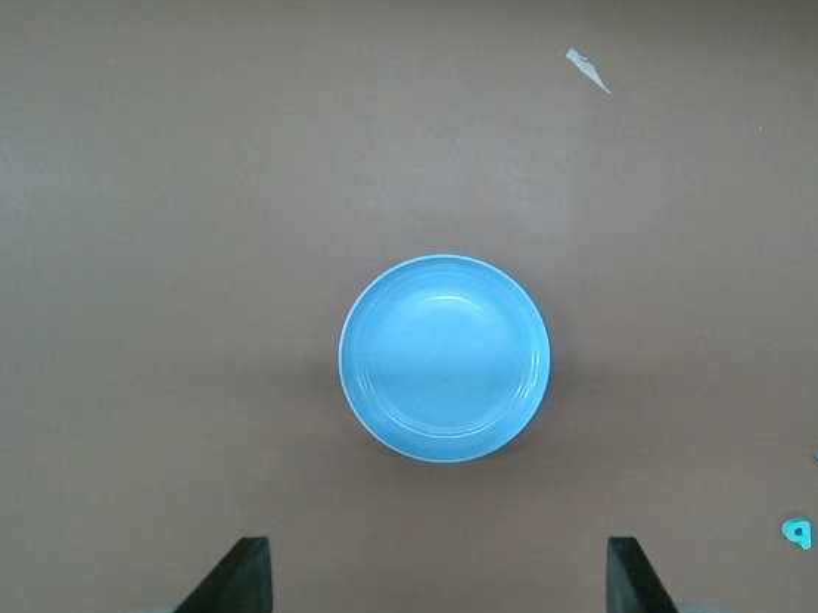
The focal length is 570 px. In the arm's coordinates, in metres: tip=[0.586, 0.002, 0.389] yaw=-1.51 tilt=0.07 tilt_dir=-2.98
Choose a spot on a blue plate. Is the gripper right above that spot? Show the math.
Blue plate: pixel (444, 355)
Where the gripper would land: (462, 337)
Gap right in the picture ≈ -0.017 m
Gap up in the picture ≈ -0.018 m
Picture right, in the arm's axes = (cos(yaw), sin(yaw)) = (cos(-1.51), sin(-1.51)) = (0.061, -0.998)
Picture up, in the arm's axes = (-sin(yaw), cos(yaw)) = (0.998, 0.061)
Move = gap right × picture right + gap up × picture up = -0.017 × (0.061, -0.998) + (-0.018) × (0.998, 0.061) = (-0.019, 0.016) m
New position = tip + move = (0.586, 0.002) + (-0.019, 0.016) = (0.567, 0.018) m
Length of the move = √((-0.019)² + 0.016²) = 0.025 m
Lined up (within 0.02 m)? 0.025 ≥ 0.02, so no
